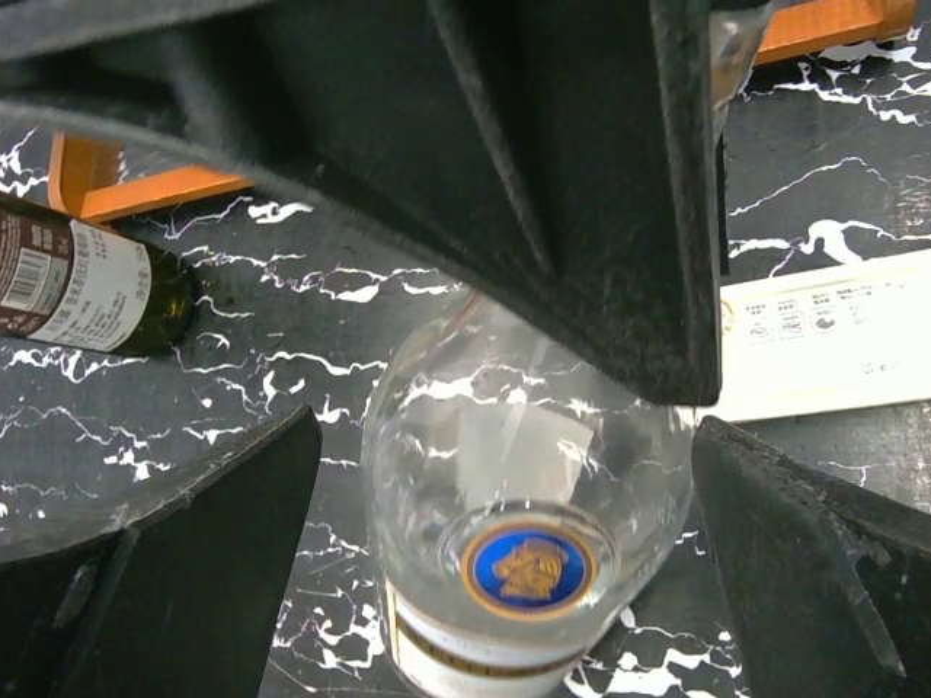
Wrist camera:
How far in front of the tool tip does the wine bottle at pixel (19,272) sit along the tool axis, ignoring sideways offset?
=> Looks like 138 millimeters.
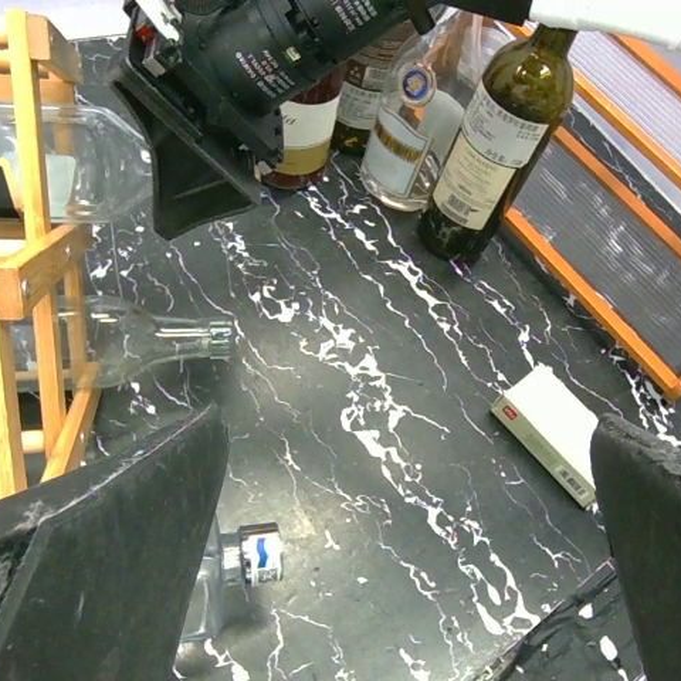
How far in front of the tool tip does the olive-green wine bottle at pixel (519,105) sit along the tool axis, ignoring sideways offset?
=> Looks like 362 millimeters.
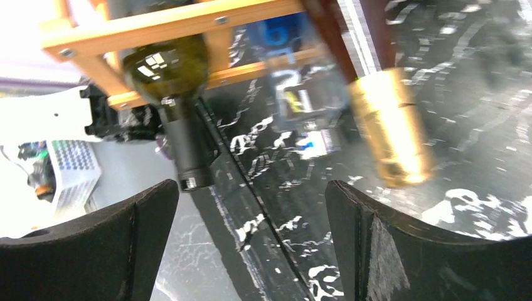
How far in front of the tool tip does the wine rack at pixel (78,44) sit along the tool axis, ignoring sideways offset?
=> Looks like 83 millimeters.
